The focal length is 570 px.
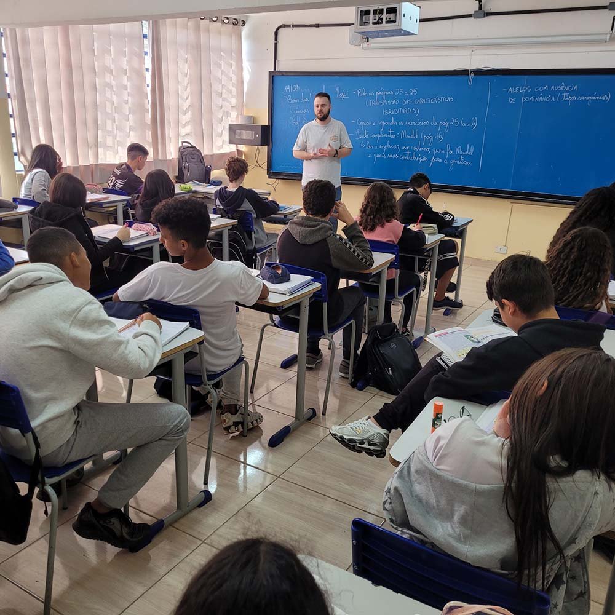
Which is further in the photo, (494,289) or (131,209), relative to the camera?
(131,209)

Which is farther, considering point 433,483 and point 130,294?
point 130,294

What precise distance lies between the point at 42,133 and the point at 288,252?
382 cm

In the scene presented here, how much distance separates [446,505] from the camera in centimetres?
121

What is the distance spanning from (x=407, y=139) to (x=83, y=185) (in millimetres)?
4385

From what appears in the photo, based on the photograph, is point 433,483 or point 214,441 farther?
point 214,441

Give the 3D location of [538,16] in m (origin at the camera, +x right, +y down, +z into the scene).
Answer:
(2.41, -3.03, 5.89)

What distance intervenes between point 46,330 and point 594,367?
1438mm

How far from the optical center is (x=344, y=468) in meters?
2.73

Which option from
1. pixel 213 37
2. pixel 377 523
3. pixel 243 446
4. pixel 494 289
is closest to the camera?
pixel 494 289

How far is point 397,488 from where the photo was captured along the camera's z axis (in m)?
1.30

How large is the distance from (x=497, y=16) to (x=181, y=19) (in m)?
3.74

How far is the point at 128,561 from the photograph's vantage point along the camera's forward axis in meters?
2.08

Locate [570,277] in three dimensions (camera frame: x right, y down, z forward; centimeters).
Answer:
(113, -13, 244)

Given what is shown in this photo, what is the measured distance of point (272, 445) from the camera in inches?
113

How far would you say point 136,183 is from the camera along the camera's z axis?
5.86 meters

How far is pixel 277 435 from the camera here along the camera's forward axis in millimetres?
2908

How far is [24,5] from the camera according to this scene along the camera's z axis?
4551mm

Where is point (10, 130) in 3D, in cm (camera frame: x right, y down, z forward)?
(-286, -170, 543)

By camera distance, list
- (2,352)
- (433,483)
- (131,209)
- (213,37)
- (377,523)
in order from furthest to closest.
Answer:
(213,37) > (131,209) > (377,523) > (2,352) > (433,483)

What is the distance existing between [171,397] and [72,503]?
98cm

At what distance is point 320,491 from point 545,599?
154cm

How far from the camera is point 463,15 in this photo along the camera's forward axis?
6.25 m
